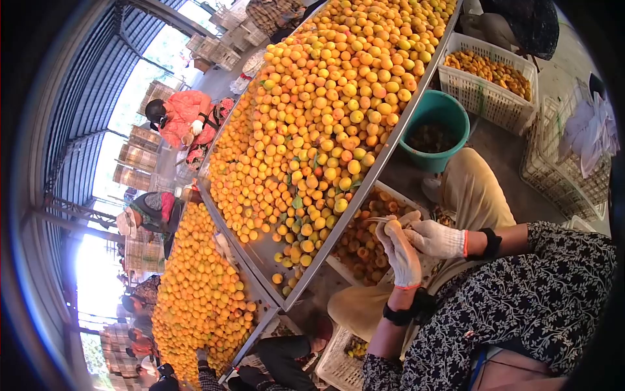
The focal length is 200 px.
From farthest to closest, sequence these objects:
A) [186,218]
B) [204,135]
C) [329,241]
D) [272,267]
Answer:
[204,135] > [186,218] > [272,267] > [329,241]

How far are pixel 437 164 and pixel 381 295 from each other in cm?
64.1

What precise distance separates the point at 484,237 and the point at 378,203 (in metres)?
0.449

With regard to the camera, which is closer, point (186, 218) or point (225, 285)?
point (225, 285)

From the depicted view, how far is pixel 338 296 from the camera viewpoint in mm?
516

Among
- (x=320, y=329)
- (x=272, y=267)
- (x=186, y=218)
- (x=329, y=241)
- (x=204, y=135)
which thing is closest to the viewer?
(x=329, y=241)

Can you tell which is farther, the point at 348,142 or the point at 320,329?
the point at 320,329

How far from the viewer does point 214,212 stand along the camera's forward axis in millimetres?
852

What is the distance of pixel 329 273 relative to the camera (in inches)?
39.45

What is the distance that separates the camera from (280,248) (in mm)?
696

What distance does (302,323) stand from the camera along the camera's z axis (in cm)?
95.5

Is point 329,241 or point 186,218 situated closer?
point 329,241

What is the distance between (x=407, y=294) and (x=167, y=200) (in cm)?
155.1

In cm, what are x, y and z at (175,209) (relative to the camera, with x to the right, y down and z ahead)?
(-116.2, 7.2, 128.9)

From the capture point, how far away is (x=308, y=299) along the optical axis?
39.69 inches

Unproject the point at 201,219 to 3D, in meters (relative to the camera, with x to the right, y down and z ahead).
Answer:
(-0.650, 0.105, 0.943)

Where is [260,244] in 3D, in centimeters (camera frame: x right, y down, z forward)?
(-23.6, 17.2, 73.8)

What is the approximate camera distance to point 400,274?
32.0 centimetres

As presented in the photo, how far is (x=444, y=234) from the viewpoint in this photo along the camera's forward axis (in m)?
0.301

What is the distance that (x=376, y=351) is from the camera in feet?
1.002

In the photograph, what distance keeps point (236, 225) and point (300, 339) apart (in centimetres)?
55.4

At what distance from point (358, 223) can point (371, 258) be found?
0.454 ft

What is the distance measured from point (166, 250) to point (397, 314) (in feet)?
5.660
